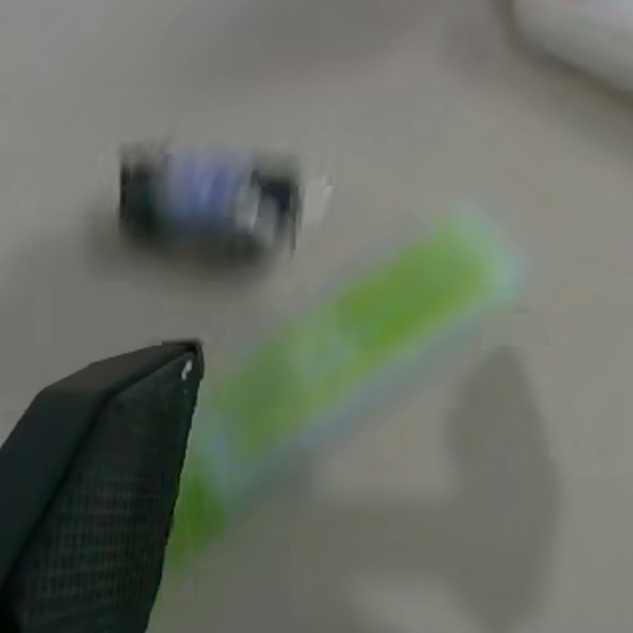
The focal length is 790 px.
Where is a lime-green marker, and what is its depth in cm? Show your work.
Position in the image: (340, 354)
Edges: (278, 328), (348, 416)
Apparent size = sqrt((348 - 278)^2 + (416 - 328)^2) = 112 px
Actual size ≈ 2.3 cm
Depth = focal length * actual size / apparent size = 790 * 2.3 / 112 = 16.2 cm
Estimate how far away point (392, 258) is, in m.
0.166
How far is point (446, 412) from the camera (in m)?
0.150
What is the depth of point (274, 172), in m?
0.163
